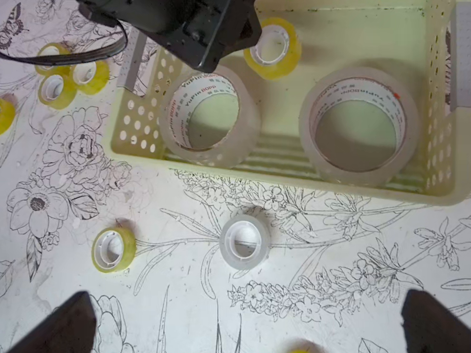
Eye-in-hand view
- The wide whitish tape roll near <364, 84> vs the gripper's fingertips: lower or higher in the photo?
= Higher.
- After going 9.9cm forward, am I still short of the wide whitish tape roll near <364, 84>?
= Yes.
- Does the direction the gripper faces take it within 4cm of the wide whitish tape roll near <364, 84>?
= No.
